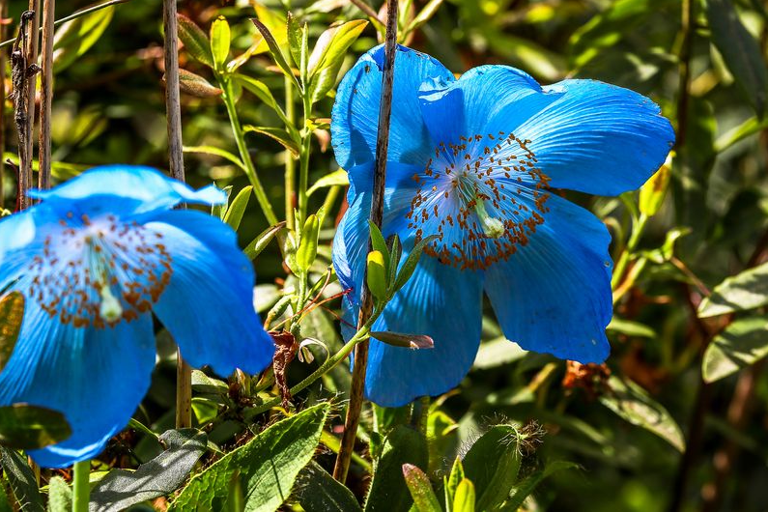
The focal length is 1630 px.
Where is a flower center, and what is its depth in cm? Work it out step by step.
Location: (99, 270)
Opposite edges: (32, 280), (169, 263)
Apparent span = √((169 − 32)² + (280 − 263)²) = 138 px
Physical span ≈ 3.4 cm
Distance = focal length × physical span ÷ apparent span = 1630 × 3.4 ÷ 138 = 40.2 cm
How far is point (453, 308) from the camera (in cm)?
46.6
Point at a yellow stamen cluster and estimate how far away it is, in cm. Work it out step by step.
Location: (479, 200)
Opposite edges: (425, 251), (531, 150)
Apparent span = √((531 − 425)² + (251 − 150)²) = 146 px
Physical span ≈ 4.3 cm
Distance = focal length × physical span ÷ apparent span = 1630 × 4.3 ÷ 146 = 48.0 cm
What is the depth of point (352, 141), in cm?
43.9
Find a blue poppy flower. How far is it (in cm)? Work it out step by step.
Location: (487, 209)
Opposite edges: (403, 403), (539, 87)
Apparent span = √((539 − 403)² + (403 − 87)²) = 344 px
Physical span ≈ 9.8 cm
Distance = focal length × physical span ÷ apparent span = 1630 × 9.8 ÷ 344 = 46.4 cm
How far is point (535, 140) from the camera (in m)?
0.47
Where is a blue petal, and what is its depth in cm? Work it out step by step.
Location: (131, 188)
Opposite edges: (31, 190), (224, 194)
Apparent span = √((224 − 31)² + (194 − 190)²) = 193 px
Physical span ≈ 4.4 cm
Distance = focal length × physical span ÷ apparent span = 1630 × 4.4 ÷ 193 = 37.2 cm
